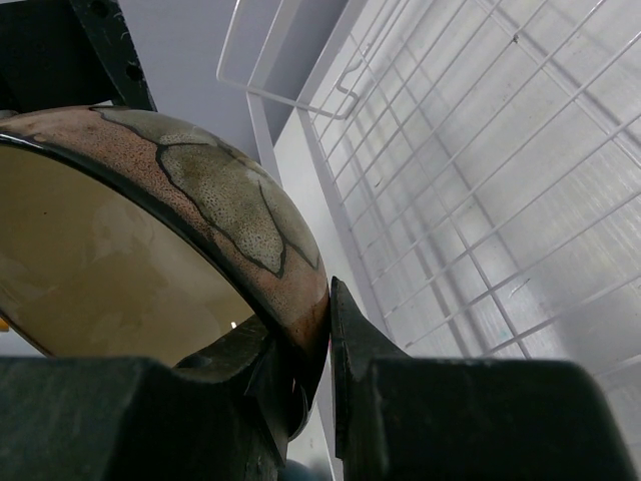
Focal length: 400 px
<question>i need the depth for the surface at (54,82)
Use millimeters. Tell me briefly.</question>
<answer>The camera sees the surface at (54,82) at a depth of 191 mm.</answer>
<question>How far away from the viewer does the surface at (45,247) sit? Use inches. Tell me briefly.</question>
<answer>The camera sees the surface at (45,247) at a depth of 5.9 in.</answer>
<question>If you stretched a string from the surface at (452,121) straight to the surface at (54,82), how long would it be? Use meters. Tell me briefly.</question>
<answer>The distance separating the surface at (452,121) and the surface at (54,82) is roughly 0.249 m.</answer>
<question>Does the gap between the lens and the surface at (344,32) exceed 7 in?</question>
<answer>Yep</answer>
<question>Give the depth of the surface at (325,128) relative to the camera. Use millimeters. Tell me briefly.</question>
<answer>The surface at (325,128) appears at a camera distance of 463 mm.</answer>
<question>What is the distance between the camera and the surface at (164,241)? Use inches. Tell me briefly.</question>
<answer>The depth of the surface at (164,241) is 6.9 in.</answer>
